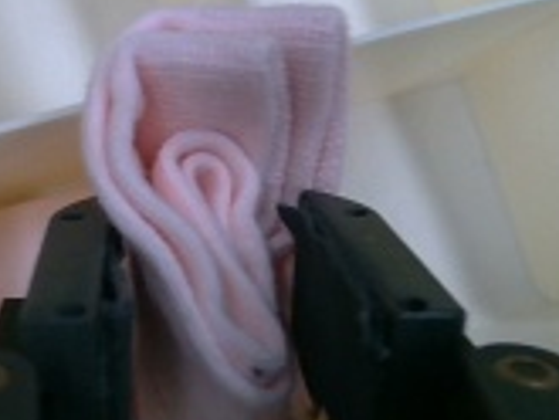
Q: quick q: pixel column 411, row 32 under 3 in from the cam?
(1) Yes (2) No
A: 2
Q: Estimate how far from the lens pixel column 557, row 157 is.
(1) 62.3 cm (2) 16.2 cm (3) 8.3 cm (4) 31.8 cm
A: 2
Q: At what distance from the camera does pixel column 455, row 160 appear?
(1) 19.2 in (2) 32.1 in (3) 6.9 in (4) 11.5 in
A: 3
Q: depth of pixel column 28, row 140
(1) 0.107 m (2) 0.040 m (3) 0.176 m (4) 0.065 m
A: 1
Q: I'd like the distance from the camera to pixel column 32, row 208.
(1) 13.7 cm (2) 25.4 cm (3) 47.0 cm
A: 1
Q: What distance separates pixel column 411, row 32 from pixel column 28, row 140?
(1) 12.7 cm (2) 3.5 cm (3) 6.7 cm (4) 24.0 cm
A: 3
